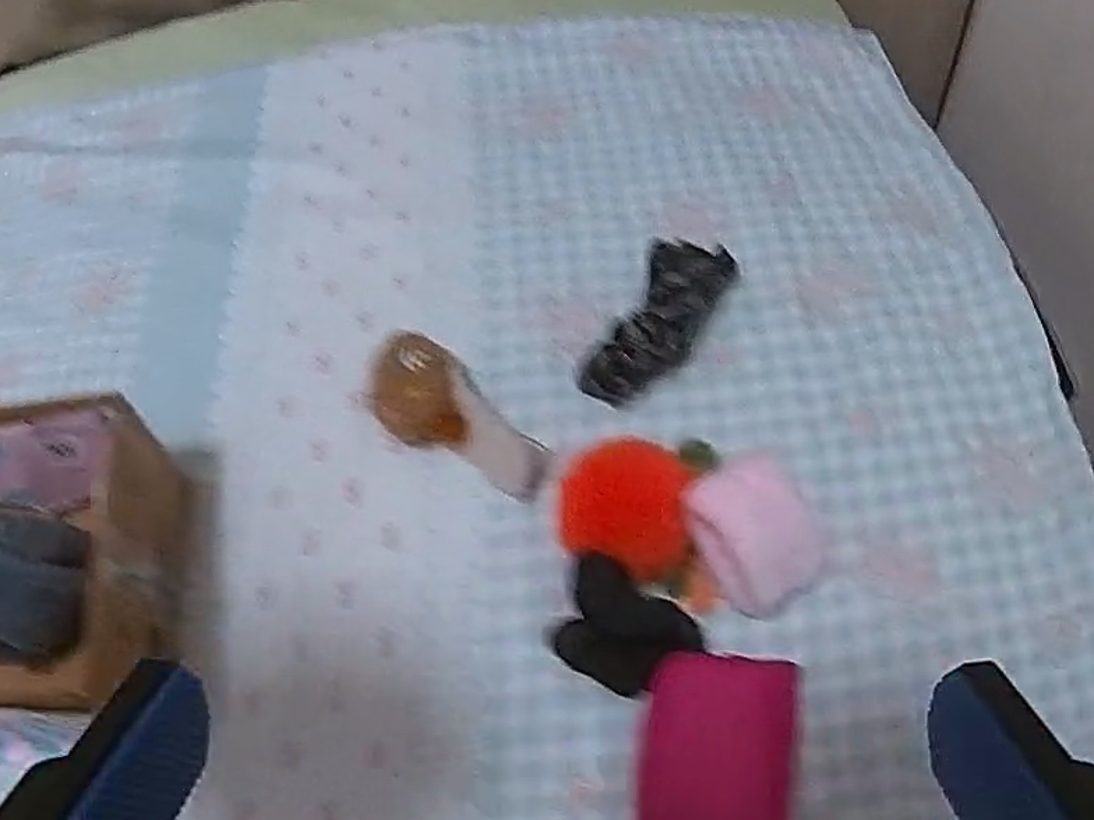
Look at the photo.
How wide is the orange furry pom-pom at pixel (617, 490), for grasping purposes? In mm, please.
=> I'd say 62 millimeters.
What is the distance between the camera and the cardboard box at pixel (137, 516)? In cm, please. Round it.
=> Its depth is about 41 centimeters.
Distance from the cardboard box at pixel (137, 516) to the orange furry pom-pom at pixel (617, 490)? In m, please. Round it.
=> Close to 0.25 meters.
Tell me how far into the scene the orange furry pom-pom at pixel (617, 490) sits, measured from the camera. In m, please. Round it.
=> Roughly 0.42 meters.
